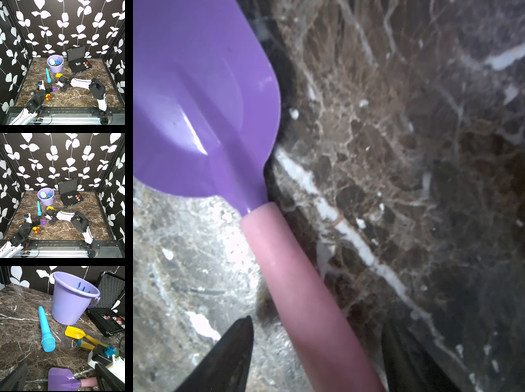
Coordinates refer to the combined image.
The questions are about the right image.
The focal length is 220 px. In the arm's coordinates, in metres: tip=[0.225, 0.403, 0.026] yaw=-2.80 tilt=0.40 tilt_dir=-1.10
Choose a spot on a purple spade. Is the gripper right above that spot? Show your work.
Purple spade: pixel (156, 85)
Spot straight below the gripper: (315, 327)
Offset right in the image: about -0.064 m
Offset up in the image: about 0.095 m
Image right, in the arm's axes = (cos(yaw), sin(yaw)) = (cos(-2.80), sin(-2.80)) = (-0.942, -0.335)
Image up, in the arm's axes = (-sin(yaw), cos(yaw)) = (0.335, -0.942)
Move = offset right * image right + offset up * image up = -0.064 * (-0.942, -0.335) + 0.095 * (0.335, -0.942) = (0.092, -0.068) m
Target = tip + move = (0.225, 0.403) + (0.092, -0.068) = (0.317, 0.335) m
Distance to move = sqrt(0.092^2 + (-0.068)^2) = 0.114 m
Lined up (within 0.02 m)? 0.114 >= 0.02, so no
